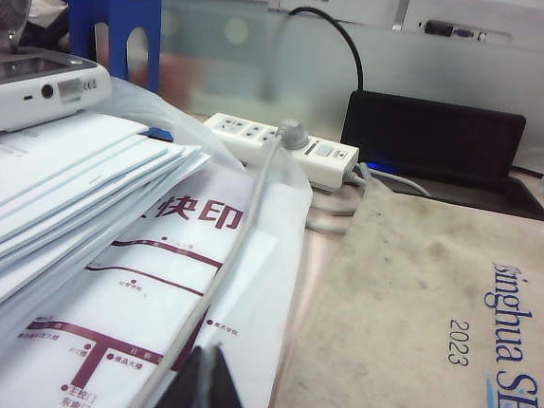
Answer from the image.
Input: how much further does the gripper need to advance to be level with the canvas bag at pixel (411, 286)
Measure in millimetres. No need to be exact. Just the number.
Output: 196
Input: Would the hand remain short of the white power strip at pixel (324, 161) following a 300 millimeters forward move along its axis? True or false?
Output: True
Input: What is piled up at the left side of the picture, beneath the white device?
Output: a stack of white papers
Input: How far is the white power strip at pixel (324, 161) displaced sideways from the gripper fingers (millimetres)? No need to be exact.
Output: right: 90
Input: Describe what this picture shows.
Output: A cluttered desk holds a stack of papers, a printed plastic bag, a white power strip with a plug in it, a black object and a beige cloth bag with blue lettering.
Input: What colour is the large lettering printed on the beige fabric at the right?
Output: blue
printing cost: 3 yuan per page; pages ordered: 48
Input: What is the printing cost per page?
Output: 3 yuan
